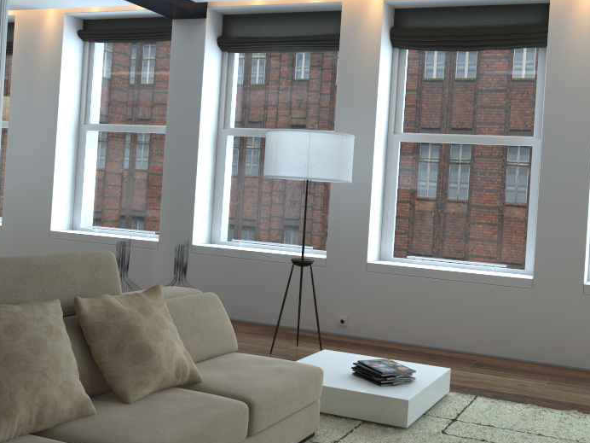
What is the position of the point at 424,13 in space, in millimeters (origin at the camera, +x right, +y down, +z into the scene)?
(1168, -1883, 6714)

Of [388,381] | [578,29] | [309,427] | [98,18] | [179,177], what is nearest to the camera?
[309,427]

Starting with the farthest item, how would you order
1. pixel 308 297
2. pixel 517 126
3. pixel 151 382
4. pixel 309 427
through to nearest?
pixel 308 297
pixel 517 126
pixel 309 427
pixel 151 382

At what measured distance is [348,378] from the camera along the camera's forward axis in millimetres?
4497

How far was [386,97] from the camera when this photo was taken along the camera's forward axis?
6830 mm

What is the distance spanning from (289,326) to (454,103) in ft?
8.30

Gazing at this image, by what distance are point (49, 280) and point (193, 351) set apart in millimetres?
904

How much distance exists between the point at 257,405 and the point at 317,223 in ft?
13.3

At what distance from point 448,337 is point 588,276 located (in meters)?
1.27

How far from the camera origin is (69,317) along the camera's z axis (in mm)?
3241

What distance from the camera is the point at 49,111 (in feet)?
27.1

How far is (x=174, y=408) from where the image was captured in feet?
10.0

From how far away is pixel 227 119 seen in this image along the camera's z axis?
772 cm

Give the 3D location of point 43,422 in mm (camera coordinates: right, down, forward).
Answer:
(-864, 690, 2711)

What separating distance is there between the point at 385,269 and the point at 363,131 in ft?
4.04

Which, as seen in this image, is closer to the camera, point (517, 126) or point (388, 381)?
point (388, 381)

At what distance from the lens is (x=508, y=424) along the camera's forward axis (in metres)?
4.29

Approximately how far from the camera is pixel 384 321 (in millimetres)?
6616

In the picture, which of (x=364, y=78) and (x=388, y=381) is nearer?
(x=388, y=381)

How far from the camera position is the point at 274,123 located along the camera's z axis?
7494mm

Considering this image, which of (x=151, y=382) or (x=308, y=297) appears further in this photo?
(x=308, y=297)

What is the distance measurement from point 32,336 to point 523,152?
4.74 m

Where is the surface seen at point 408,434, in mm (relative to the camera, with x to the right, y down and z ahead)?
(606, 1131, 4035)
